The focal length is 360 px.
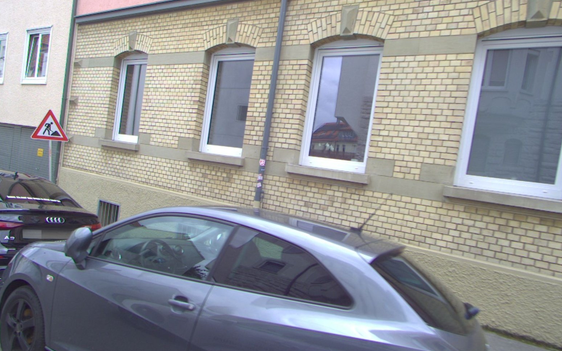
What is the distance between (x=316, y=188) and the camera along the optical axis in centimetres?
560

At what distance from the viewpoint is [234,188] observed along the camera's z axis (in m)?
6.41

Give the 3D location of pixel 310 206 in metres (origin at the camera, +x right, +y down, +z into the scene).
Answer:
(0.46, 0.48, 5.64)

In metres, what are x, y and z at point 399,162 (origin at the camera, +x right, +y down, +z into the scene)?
(1.64, -0.17, 5.00)

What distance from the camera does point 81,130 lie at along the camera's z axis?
888 cm

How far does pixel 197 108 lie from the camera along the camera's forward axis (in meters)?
6.97

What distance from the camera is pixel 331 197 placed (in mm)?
5444

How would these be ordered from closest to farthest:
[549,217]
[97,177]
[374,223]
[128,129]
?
[549,217]
[374,223]
[97,177]
[128,129]

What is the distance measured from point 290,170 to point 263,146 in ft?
2.28

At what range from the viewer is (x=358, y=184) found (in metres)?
5.21

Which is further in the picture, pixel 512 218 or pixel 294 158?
pixel 294 158

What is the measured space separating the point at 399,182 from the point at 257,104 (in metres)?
2.74

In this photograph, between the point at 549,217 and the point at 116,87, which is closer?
the point at 549,217

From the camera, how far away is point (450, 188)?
181 inches

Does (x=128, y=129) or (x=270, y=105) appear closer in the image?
(x=270, y=105)

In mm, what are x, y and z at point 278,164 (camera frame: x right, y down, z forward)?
(-42, -169, 5963)

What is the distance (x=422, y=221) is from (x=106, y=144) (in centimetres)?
691

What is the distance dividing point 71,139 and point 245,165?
550 cm

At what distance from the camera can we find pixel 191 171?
6944 mm

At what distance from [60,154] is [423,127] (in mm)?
8767

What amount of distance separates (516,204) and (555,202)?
41 cm

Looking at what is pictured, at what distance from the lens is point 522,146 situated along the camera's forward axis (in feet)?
15.0

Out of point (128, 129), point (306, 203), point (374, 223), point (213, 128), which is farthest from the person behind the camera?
point (128, 129)
